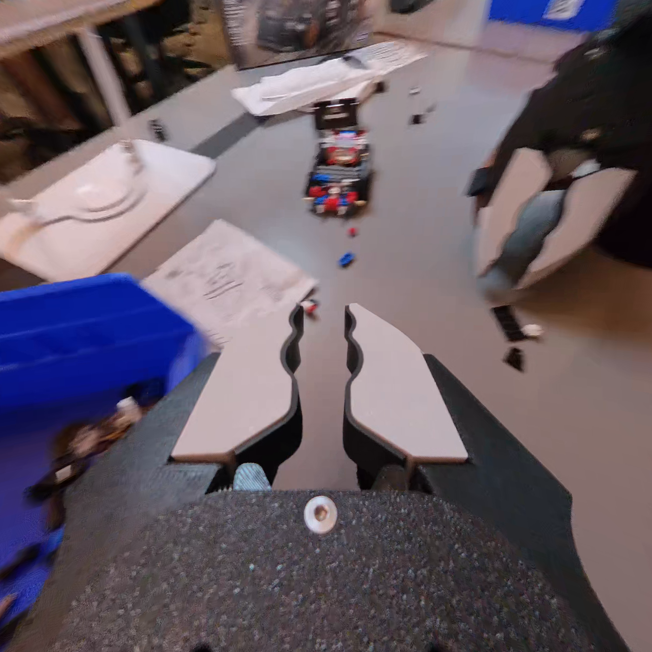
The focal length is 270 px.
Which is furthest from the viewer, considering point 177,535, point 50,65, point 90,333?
point 50,65

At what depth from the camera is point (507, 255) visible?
0.880 feet

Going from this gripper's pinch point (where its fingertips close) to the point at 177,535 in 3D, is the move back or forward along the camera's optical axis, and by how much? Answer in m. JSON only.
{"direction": "back", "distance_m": 0.097}

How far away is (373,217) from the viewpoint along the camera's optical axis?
0.989 ft

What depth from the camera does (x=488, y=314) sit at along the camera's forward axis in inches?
9.36

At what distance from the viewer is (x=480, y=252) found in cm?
22.7

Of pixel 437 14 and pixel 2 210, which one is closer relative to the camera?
pixel 2 210

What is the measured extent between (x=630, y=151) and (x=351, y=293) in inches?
8.00

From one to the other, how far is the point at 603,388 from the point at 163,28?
2.506 m

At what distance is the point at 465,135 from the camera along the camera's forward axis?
1.208 feet

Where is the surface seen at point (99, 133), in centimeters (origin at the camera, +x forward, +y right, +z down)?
(151.5, -125.6, -106.7)

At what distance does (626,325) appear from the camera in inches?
8.96

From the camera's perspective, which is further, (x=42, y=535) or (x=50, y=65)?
(x=50, y=65)

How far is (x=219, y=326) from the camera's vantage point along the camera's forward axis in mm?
237

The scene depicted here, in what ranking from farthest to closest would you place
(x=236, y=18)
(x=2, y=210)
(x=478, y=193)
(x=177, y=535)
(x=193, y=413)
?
(x=236, y=18) > (x=2, y=210) > (x=478, y=193) > (x=193, y=413) > (x=177, y=535)

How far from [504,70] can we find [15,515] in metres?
0.786

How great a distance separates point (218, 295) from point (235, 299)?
17 millimetres

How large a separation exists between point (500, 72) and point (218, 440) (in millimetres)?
664

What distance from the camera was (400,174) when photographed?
335mm

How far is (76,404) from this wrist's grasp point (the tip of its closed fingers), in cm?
21.3

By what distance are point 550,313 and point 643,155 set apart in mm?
116

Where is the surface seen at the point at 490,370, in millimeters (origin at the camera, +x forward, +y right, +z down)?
(214, 129, 35)

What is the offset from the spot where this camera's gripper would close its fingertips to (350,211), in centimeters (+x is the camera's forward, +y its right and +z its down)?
(15.7, 2.8, -11.7)

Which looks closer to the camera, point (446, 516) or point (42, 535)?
point (446, 516)

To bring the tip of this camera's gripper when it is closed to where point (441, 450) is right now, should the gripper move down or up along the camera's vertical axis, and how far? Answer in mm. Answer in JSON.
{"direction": "down", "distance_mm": 39}

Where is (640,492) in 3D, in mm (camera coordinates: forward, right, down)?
(172, 199, 105)

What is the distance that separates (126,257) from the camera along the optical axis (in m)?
0.285
